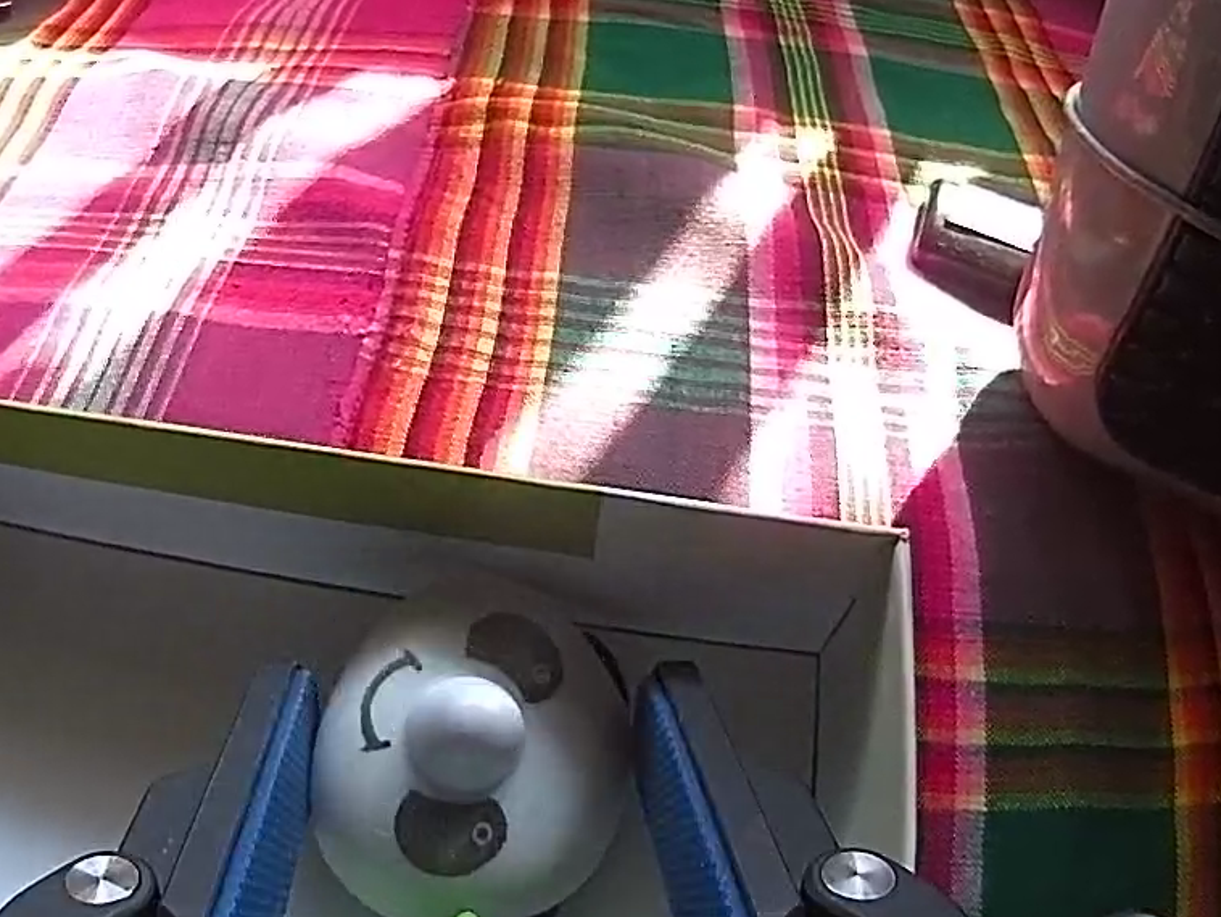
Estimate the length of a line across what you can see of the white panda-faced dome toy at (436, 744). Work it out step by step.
Real size ≈ 3.9 cm
Opposite edges: (332, 692), (615, 833)
Size in pixels = √((615 - 332)² + (833 - 692)²) = 316 px
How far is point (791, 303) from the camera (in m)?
0.18
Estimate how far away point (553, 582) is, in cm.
13.1
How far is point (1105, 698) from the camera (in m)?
0.13
